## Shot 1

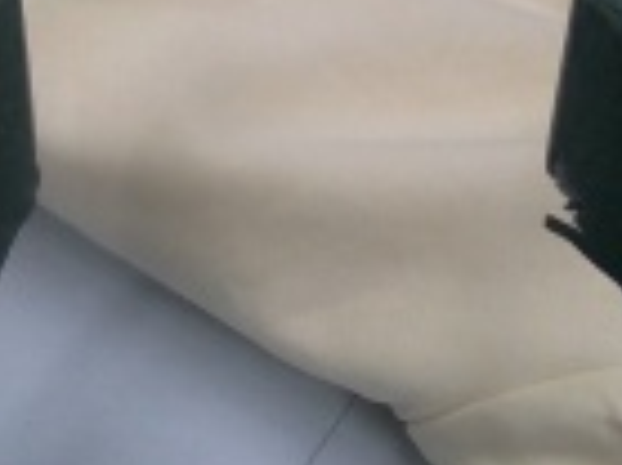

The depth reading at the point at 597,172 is 0.107 meters.
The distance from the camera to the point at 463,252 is 0.173 meters.
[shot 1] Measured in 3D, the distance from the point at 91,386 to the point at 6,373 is 0.014 meters.
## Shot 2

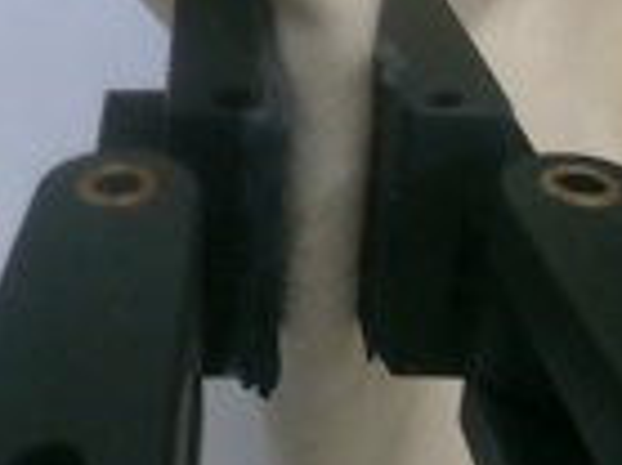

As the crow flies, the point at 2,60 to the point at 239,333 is 0.178 meters.
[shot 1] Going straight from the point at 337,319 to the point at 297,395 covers 0.018 meters.
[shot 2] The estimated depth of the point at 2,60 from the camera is 0.246 meters.
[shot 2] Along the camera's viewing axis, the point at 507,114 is 0.086 meters out.
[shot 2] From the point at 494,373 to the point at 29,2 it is 0.205 meters.
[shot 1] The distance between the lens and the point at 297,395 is 0.178 meters.
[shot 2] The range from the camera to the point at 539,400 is 0.082 meters.
